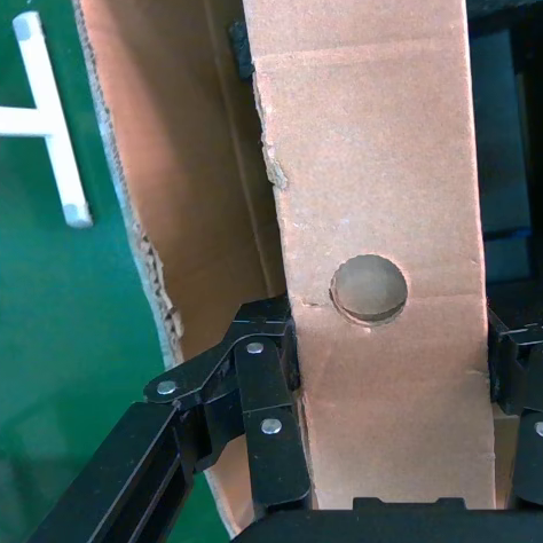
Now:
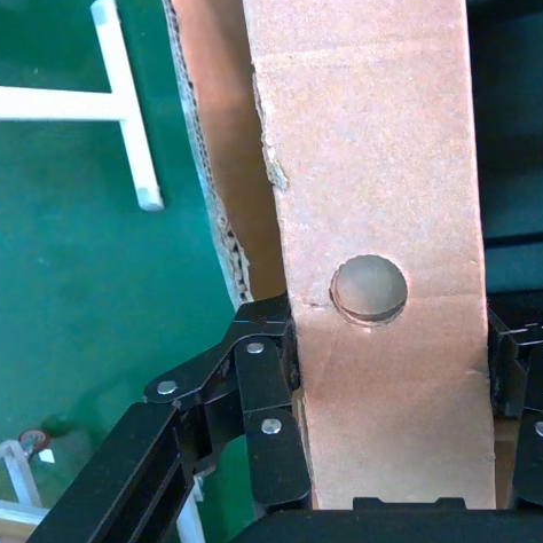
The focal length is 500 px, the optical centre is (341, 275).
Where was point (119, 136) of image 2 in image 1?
[44, 152]
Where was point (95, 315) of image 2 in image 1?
[19, 336]
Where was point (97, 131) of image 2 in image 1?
[20, 146]
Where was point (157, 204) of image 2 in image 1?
[85, 221]
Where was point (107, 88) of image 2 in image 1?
[30, 104]
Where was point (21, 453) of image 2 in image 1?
out of view
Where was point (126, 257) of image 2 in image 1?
[52, 275]
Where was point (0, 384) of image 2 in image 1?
out of view
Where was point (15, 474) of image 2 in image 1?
out of view
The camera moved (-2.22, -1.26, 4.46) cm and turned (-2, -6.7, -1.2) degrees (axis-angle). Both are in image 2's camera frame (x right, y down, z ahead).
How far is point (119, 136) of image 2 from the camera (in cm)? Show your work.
Same point in image 1: (44, 152)
Lens distortion: small
Without the rotation = (44, 152) rotated by (2, 6.7, 1.2) degrees = (119, 136)
Parallax in x = 119 − 119 = 0 px, too small to triangulate
Estimated depth ≈ 130.0 cm
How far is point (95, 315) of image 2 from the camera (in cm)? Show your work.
Same point in image 1: (19, 336)
Lens distortion: small
Without the rotation = (19, 336) rotated by (2, 6.7, 1.2) degrees = (96, 309)
Parallax in y = 309 − 315 = -6 px, too small to triangulate
Estimated depth ≈ 156.1 cm
